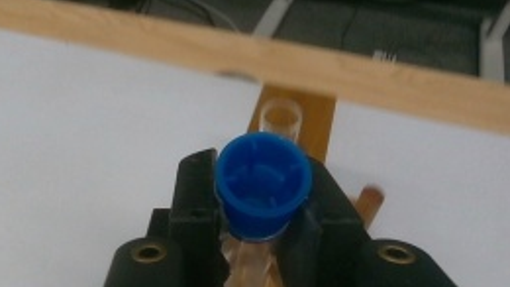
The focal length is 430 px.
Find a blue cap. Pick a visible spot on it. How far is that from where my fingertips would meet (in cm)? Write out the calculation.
Where the fingertips would meet: at (238, 197), depth: about 11.2 cm
Blue cap: at (261, 170), depth: about 8.8 cm
Ahead = object depth - fingertip depth = 8.8 - 11.2 = -2.4 cm
Right of the fingertips: about 0.3 cm
Down from the fingertips: about -0.7 cm
Distance = sqrt(ahead^2 + right^2 + down^2) = sqrt((-2.4)^2 + 0.3^2 + (-0.7)^2) = 2.5 cm
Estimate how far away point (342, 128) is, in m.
0.31
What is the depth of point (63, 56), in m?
0.37
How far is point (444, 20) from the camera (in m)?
1.58
